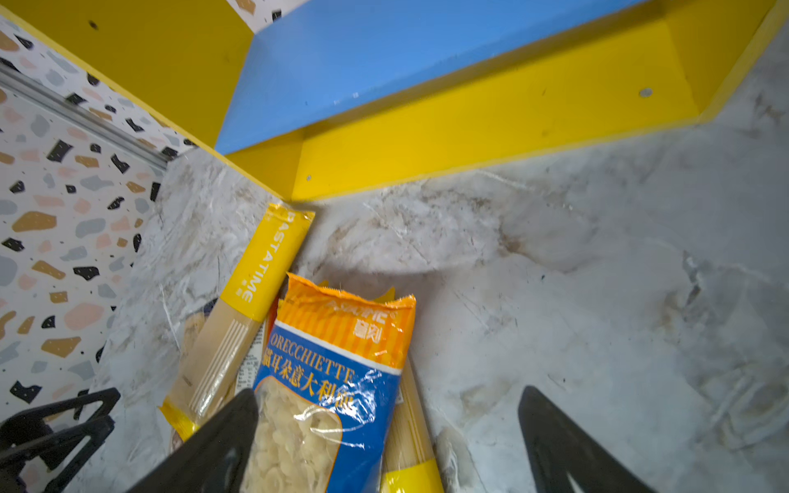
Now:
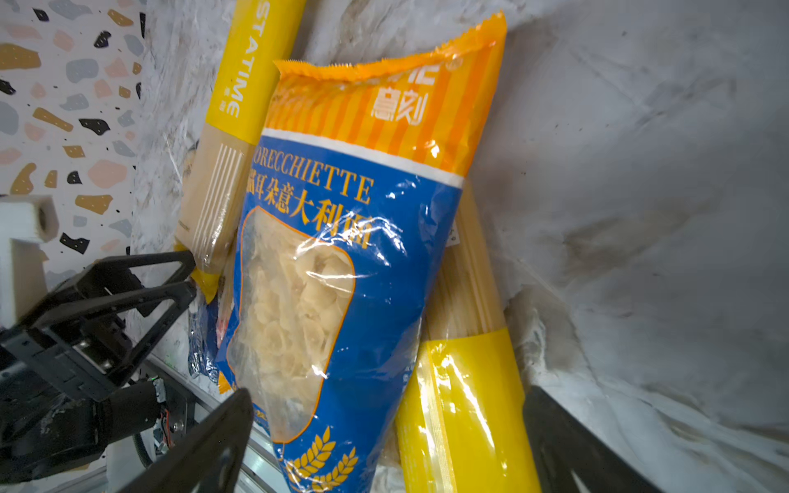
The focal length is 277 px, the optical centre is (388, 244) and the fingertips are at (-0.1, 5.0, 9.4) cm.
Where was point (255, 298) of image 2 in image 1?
[258, 448]
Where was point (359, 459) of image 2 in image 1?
out of view
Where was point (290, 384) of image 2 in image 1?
out of view
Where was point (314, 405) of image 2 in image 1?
out of view
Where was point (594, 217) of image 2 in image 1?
[472, 384]
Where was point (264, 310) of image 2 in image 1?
[265, 458]
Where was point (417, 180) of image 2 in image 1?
[377, 371]
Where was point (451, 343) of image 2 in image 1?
[401, 473]
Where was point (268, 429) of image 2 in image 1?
out of view
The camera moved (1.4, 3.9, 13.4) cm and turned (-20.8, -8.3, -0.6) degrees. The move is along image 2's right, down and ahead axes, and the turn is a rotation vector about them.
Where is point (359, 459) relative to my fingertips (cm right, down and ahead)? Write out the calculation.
In image 1: out of view, so can't triangulate
Estimated depth ≈ 15.0 cm
Right of the camera ≈ -1.5 cm
Down from the camera ≈ 10.9 cm
Offset = (right, down, depth) - fingertips = (-1.5, 10.9, 15.0) - (-0.1, 5.0, 9.4) = (-1.4, 5.9, 5.6) cm
Between the fingers? no
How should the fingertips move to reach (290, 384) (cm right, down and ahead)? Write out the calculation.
In image 1: out of view, so can't triangulate
Estimated depth ≈ 15.6 cm
Right of the camera ≈ -5.5 cm
Down from the camera ≈ 7.4 cm
Offset = (right, down, depth) - fingertips = (-5.5, 7.4, 15.6) - (-0.1, 5.0, 9.4) = (-5.4, 2.4, 6.2) cm
Between the fingers? no
